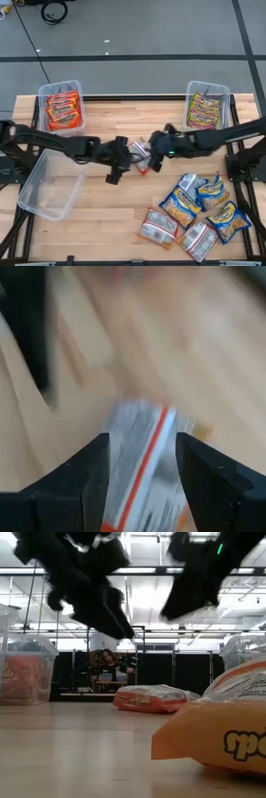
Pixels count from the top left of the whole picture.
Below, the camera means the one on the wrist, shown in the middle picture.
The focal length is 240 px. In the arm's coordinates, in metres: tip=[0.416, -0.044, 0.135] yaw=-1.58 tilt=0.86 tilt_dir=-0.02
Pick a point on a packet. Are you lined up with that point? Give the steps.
Packet: pixel (139, 459)
Where the gripper would land if it went straight down: (133, 484)
Offset right in the image ≈ 0.007 m
Offset up in the image ≈ 0.022 m
Image right, in the arm's axes = (cos(yaw), sin(yaw)) = (cos(-1.58), sin(-1.58)) = (-0.009, -1.000)
Image up, in the arm's axes = (-sin(yaw), cos(yaw)) = (1.000, -0.009)
Move = offset right × image right + offset up × image up = 0.007 × (-0.009, -1.000) + 0.022 × (1.000, -0.009) = (0.022, -0.007) m
New position = tip + move = (0.416, -0.044) + (0.022, -0.007) = (0.438, -0.051) m
Distance to move = √(0.022² + (-0.007)²) = 0.023 m
Lined up (within 0.02 m)? 0.023 ≥ 0.02, so no
